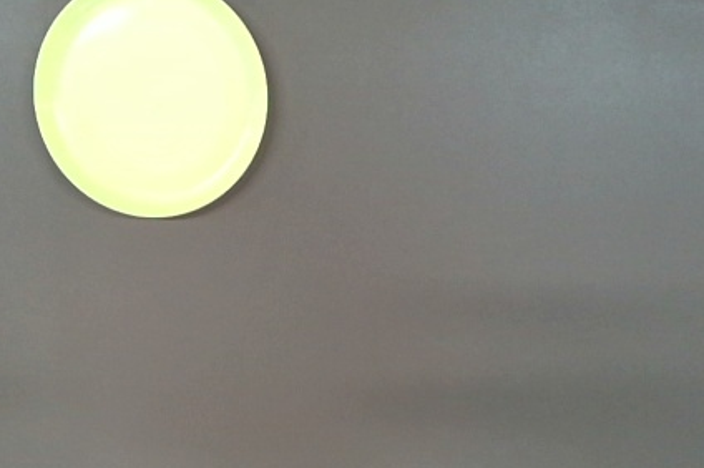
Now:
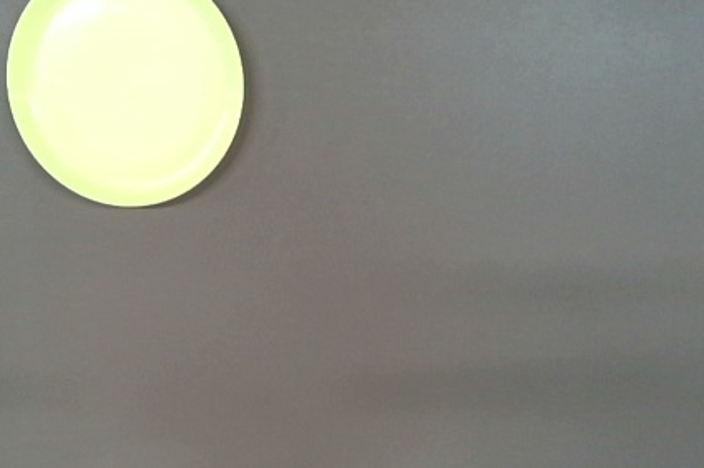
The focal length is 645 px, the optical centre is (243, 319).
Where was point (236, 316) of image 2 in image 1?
[250, 328]
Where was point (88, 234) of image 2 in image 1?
[106, 243]
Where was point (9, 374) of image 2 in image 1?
[20, 379]
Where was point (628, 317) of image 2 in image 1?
[634, 342]
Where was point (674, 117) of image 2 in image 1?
[686, 148]
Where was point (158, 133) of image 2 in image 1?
[180, 146]
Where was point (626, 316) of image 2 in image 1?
[633, 340]
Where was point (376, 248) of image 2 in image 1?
[390, 266]
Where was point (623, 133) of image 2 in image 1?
[635, 162]
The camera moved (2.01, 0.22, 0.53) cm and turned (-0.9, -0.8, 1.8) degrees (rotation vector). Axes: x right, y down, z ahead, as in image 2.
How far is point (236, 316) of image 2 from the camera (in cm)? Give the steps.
Same point in image 1: (250, 328)
Lens distortion: small
Corrected for the turn = (250, 328) rotated by (0.9, 0.8, -1.8) degrees = (259, 318)
Shift in x = 259 - 236 = 23 px
Pixels from centre = 259 - 243 = 16 px
Depth = (focal length · move right - pixels from centre · move ahead) / shift = (645 · 2.01 - 16 · 0.53) / 23 = (1296.45 - 8.48) / 23 = 1287.97 / 23 = 56.0 cm
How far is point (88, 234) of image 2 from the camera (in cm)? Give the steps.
Same point in image 1: (106, 243)
Lens distortion: small
Corrected for the turn = (106, 243) rotated by (0.9, 0.8, -1.8) degrees = (113, 237)
Shift in x = 113 - 88 = 25 px
Pixels from centre = 113 - 243 = -130 px
Depth = (focal length · move right - pixels from centre · move ahead) / shift = (645 · 2.01 - (-130) · 0.53) / 25 = (1296.45 - (-68.9)) / 25 = 1365.35 / 25 = 54.6 cm
